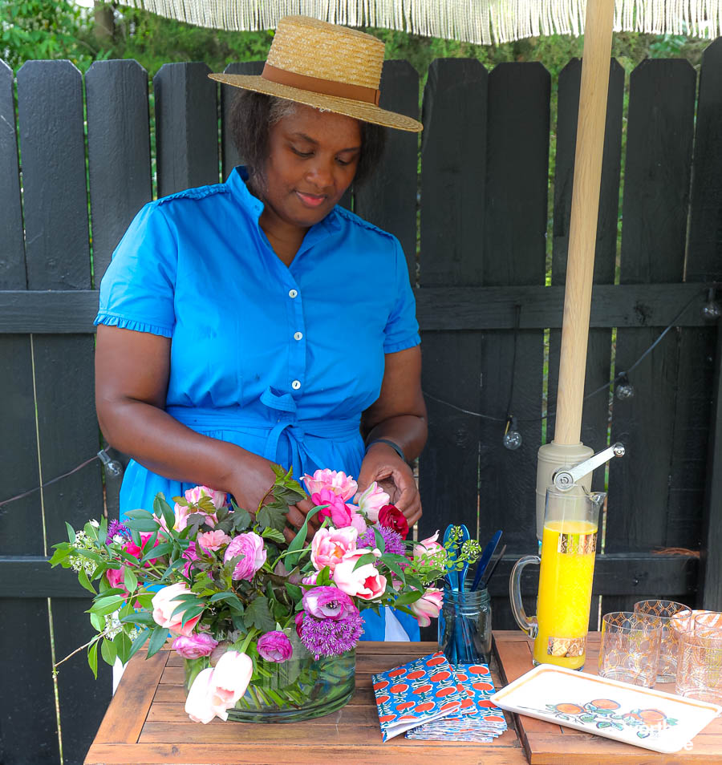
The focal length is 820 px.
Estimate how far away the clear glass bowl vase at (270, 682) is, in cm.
122.6
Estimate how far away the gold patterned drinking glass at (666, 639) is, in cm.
143.0
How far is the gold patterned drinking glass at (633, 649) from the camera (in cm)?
136.3
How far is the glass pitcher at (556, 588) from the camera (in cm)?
140.3
